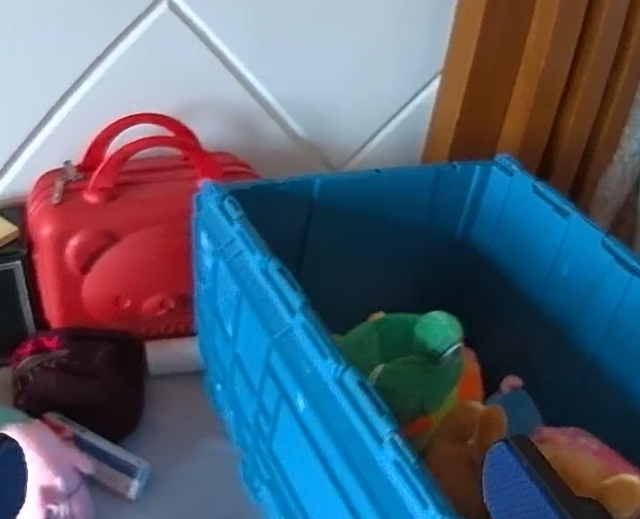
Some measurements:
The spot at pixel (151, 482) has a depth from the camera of 57 cm.
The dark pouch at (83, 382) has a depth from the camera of 57 cm.
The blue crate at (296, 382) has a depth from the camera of 36 cm.
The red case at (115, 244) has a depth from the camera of 60 cm.
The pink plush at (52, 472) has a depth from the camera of 44 cm.
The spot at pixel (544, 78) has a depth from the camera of 83 cm.
